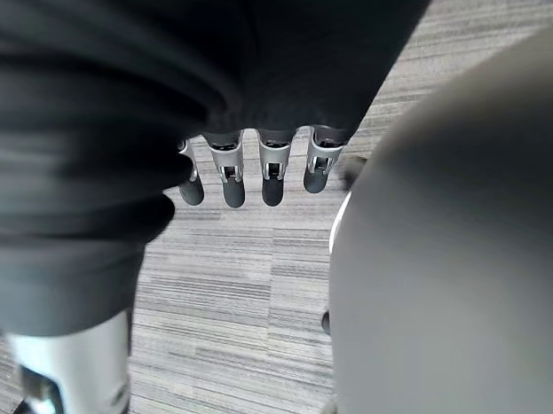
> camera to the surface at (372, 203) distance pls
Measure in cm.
14.6 cm
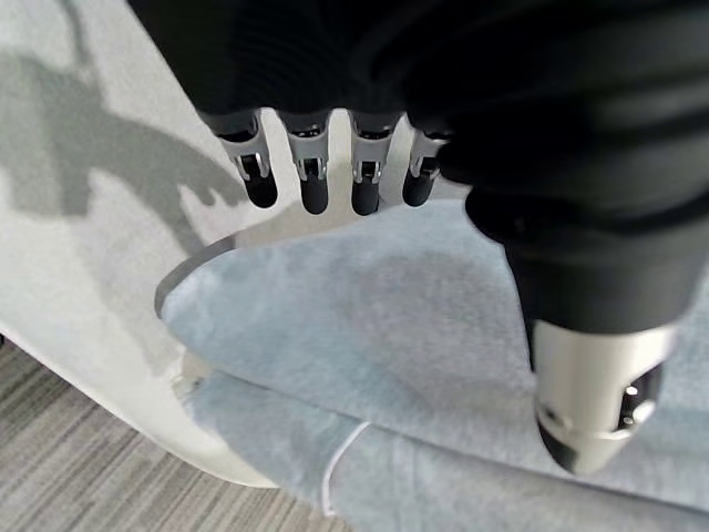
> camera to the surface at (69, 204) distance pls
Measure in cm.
18.4 cm
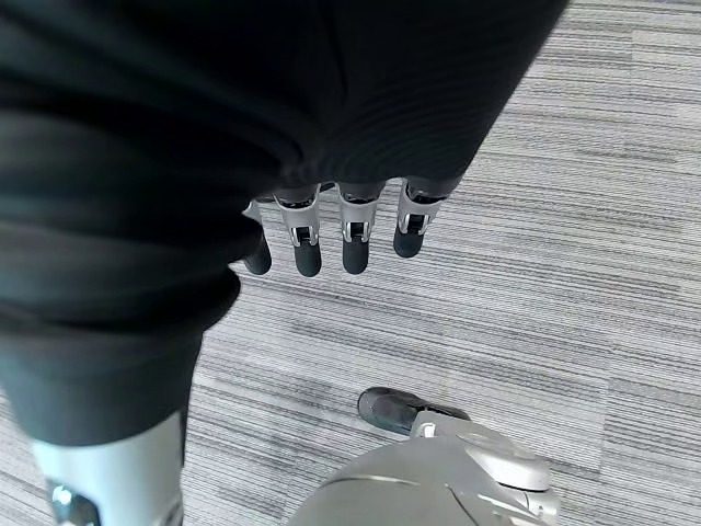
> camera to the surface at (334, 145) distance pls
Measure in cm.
7.5 cm
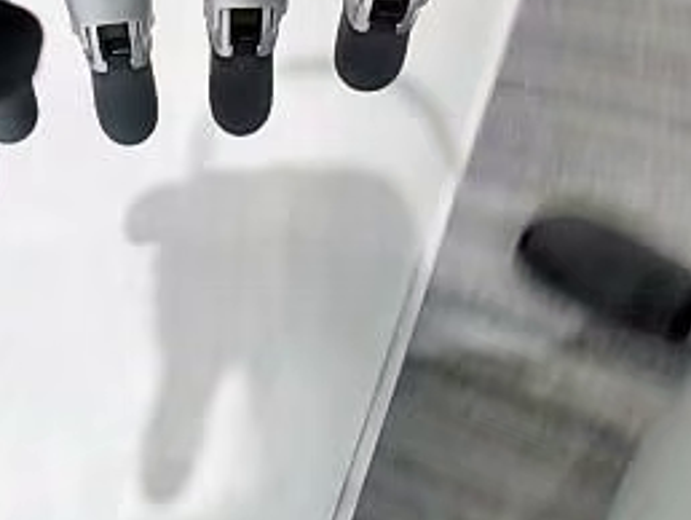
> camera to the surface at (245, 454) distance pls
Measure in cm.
24.8 cm
